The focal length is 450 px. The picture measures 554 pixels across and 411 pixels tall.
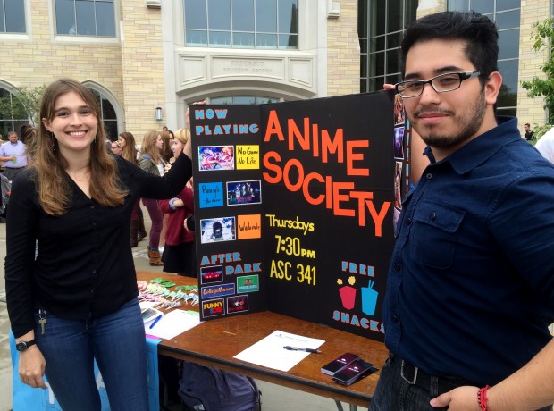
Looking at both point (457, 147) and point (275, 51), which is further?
point (275, 51)

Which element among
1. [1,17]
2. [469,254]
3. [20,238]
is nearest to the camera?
[469,254]

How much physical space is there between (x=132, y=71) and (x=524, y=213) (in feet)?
50.7

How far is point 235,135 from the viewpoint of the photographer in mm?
2348

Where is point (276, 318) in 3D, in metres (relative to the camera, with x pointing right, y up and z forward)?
(0.00, -0.61, 2.39)

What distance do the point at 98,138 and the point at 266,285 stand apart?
1159 mm

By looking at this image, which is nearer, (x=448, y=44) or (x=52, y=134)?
(x=448, y=44)

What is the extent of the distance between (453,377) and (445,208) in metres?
0.42

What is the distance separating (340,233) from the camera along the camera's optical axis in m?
2.12

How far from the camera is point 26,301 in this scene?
180 centimetres

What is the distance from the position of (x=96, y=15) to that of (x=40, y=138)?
16.5m

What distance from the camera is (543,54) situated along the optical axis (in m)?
16.0

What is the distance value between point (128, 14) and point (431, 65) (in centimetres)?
1543

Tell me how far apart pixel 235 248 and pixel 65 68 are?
52.5 feet

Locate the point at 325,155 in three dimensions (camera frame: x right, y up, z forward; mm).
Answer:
(233, 242, 2137)

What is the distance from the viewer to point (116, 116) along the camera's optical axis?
16406 mm

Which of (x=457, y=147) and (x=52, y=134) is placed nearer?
(x=457, y=147)

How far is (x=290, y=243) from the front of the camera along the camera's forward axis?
2.34 meters

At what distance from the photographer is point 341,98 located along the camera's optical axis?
2031 mm

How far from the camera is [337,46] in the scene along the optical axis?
55.2 feet

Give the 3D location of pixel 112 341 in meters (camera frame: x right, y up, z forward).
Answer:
(-0.70, -0.58, 1.90)

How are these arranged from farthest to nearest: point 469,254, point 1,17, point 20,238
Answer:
point 1,17, point 20,238, point 469,254

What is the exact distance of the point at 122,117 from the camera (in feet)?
53.6
